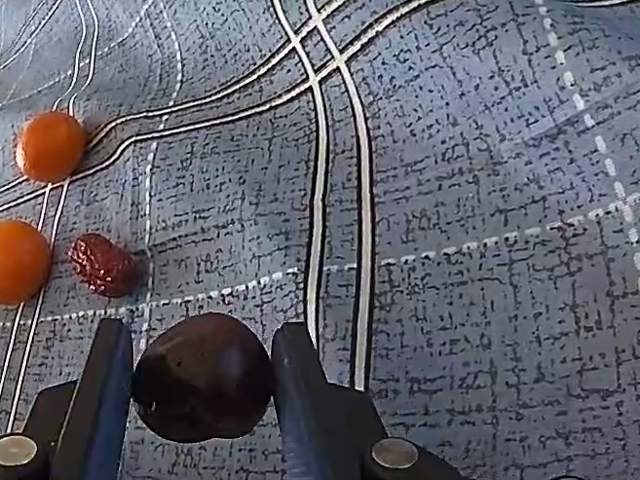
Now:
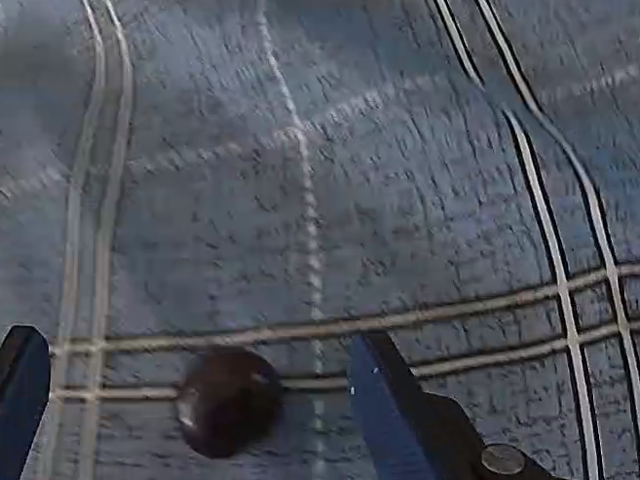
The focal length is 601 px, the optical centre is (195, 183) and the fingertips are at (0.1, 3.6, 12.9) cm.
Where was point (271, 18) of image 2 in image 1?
[563, 37]
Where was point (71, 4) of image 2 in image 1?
[266, 26]
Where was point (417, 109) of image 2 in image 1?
out of view
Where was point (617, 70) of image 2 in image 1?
out of view
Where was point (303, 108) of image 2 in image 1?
[628, 171]
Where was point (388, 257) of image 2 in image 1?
out of view
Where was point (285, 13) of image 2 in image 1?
[576, 24]
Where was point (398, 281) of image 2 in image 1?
out of view
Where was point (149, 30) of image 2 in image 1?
[383, 58]
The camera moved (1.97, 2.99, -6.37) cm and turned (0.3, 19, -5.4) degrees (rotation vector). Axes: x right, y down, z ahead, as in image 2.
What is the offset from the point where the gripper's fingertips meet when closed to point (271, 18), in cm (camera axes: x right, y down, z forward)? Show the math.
Same point in image 1: (563, 37)
Lens distortion: too large to triangulate
Depth by eye ≈ 20.6 cm
Right of the camera ≈ 2.7 cm
Down from the camera ≈ -5.8 cm
From the fingertips = (right, down, depth) - fingertips = (2.7, -5.8, 20.6) - (0.1, 3.6, 12.9) = (2.6, -9.4, 7.7) cm
Would closing now pinch that exact spot? no
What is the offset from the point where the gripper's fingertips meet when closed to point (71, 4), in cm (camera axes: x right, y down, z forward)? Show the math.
Same point in image 1: (266, 26)
Lens distortion: too large to triangulate
Depth by eye ≈ 27.6 cm
Right of the camera ≈ -6.0 cm
Down from the camera ≈ -8.6 cm
From the fingertips = (right, down, depth) - fingertips = (-6.0, -8.6, 27.6) - (0.1, 3.6, 12.9) = (-6.1, -12.2, 14.7) cm
Would closing now pinch that exact spot? no
